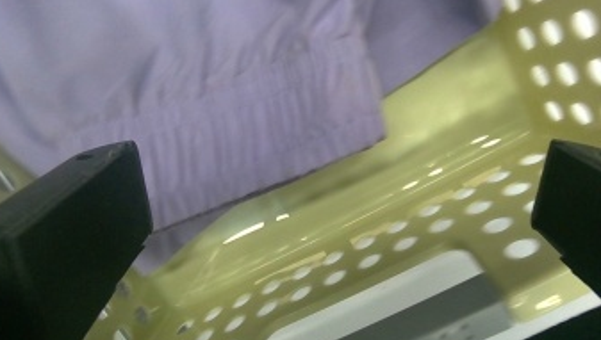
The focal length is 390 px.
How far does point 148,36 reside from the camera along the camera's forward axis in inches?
6.16

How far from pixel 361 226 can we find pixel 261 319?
5.8 centimetres

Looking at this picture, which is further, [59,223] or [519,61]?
[519,61]

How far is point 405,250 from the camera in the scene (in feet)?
0.484

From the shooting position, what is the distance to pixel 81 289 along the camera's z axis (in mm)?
67

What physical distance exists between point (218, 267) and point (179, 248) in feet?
0.067

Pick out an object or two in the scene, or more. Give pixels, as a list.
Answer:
- cloth (213,63)

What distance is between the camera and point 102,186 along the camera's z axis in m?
0.073

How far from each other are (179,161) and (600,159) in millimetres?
125

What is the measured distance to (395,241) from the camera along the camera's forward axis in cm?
15.4

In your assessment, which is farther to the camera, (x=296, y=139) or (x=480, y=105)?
(x=480, y=105)

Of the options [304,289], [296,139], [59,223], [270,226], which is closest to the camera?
[59,223]

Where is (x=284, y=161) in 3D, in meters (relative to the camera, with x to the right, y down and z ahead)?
(-0.005, -0.003, 0.137)

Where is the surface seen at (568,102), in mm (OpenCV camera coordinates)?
(101, -26, 140)

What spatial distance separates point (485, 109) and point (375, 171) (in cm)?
5.5

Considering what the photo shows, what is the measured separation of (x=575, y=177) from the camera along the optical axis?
0.244 ft

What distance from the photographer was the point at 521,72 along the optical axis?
15.5cm

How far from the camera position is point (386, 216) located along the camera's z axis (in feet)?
0.561
